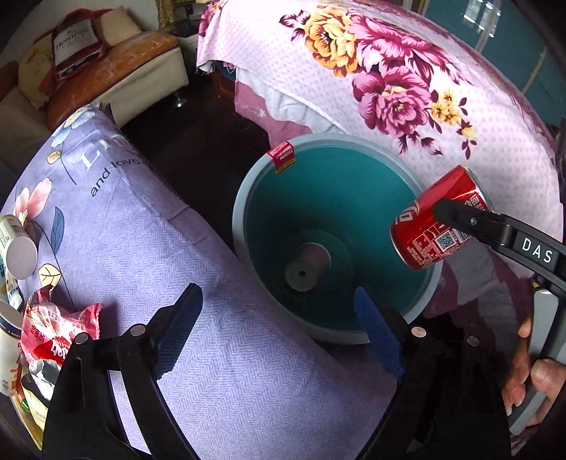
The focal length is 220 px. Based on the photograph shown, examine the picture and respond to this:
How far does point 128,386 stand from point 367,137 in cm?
39.7

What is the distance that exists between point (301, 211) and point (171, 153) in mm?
745

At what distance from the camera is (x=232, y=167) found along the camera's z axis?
79.4 centimetres

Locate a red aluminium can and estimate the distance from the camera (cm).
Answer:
[421, 229], 14.7 cm

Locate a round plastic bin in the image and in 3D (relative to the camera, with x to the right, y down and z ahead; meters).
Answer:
(243, 226), at (-0.031, -0.004, 0.202)

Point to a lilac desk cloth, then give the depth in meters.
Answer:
(148, 247), 0.135 meters

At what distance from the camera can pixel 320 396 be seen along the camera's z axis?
0.103 metres

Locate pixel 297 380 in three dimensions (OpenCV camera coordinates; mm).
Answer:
(12, 90, 108)

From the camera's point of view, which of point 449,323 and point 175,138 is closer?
point 449,323

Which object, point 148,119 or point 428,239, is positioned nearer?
point 428,239

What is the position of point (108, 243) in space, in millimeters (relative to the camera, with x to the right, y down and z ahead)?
(-136, 10, 136)

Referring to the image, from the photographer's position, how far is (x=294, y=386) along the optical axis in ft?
0.348

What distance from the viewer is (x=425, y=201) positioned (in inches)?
5.73

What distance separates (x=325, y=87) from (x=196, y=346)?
1.304 feet

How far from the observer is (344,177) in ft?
0.972

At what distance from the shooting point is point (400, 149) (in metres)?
0.282

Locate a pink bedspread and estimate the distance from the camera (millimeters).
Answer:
[407, 87], 213 millimeters

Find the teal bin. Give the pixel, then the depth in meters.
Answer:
(243,197), 0.209 meters

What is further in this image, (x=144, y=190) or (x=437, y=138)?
(x=437, y=138)

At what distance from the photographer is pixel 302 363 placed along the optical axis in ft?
0.369

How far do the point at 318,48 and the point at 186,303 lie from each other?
38.4 cm

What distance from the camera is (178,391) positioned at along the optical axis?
101 mm
